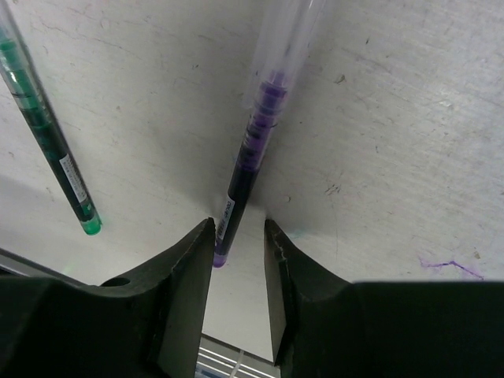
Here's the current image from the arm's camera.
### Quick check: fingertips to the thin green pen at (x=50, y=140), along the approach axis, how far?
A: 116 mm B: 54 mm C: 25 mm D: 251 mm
C: 25 mm

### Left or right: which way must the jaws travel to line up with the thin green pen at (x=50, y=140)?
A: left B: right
A: left

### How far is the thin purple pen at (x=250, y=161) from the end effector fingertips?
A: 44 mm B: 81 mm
A: 44 mm

